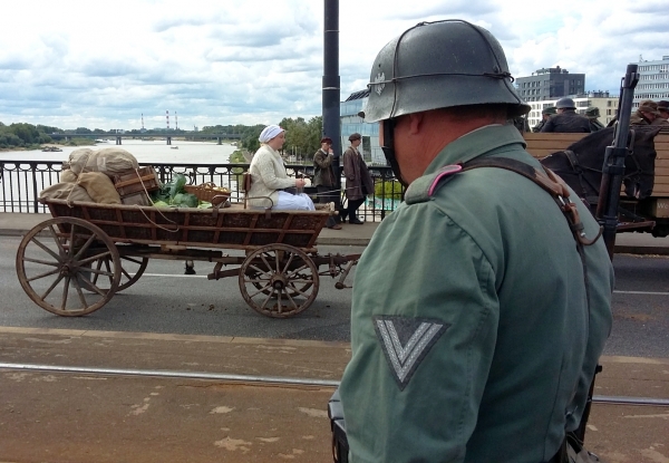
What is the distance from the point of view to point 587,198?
8.67 m

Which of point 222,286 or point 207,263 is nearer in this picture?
point 222,286

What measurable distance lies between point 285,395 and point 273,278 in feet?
10.0

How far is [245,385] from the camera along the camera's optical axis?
15.0 feet

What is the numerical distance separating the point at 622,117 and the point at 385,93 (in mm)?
1751

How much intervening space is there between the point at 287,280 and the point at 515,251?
20.0 ft

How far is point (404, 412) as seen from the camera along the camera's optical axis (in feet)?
4.30

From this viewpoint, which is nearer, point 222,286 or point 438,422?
point 438,422

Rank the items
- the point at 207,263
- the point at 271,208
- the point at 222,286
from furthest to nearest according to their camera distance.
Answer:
1. the point at 207,263
2. the point at 222,286
3. the point at 271,208

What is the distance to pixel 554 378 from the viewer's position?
57.7 inches

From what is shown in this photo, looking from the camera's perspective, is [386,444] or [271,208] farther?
[271,208]

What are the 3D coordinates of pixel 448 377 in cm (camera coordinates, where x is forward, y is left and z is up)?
(131, -21, -27)

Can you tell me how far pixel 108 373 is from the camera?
4.73 meters

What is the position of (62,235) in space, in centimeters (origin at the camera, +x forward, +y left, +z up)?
(751, 286, -5)

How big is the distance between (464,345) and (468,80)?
636 millimetres

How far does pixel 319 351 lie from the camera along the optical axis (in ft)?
17.9

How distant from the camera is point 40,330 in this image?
585cm

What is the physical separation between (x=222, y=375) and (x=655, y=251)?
372 inches

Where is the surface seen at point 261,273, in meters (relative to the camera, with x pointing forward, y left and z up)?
(7.55, 0.77, -0.45)

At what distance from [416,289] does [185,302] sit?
7.05 metres

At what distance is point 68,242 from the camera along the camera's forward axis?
766cm

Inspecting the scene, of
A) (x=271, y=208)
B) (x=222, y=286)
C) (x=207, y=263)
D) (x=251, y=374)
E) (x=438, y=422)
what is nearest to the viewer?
(x=438, y=422)

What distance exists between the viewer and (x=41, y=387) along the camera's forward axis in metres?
4.42
